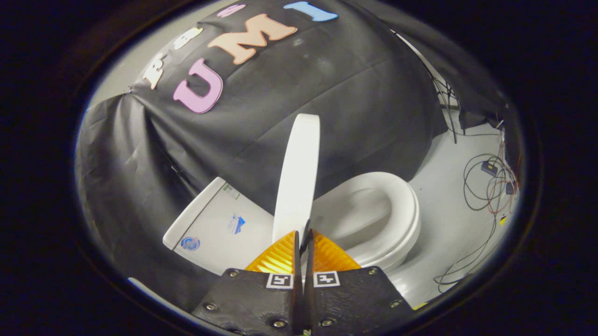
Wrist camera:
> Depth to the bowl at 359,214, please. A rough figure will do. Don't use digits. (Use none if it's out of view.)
Thirty-nine centimetres.
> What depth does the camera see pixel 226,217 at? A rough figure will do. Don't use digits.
Forty-one centimetres.
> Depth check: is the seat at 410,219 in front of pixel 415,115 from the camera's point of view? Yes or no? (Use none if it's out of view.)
Yes.
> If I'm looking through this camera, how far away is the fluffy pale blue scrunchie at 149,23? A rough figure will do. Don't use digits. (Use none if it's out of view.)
none
